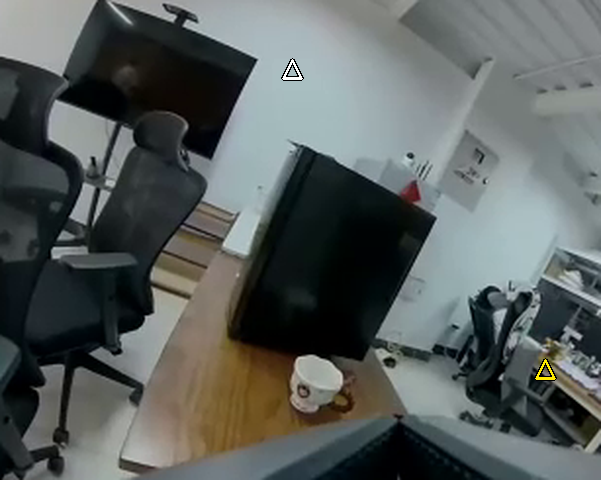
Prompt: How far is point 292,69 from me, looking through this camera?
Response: 7.1 ft.

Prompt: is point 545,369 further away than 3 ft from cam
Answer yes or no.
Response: Yes.

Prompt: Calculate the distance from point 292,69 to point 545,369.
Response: 9.8 ft.

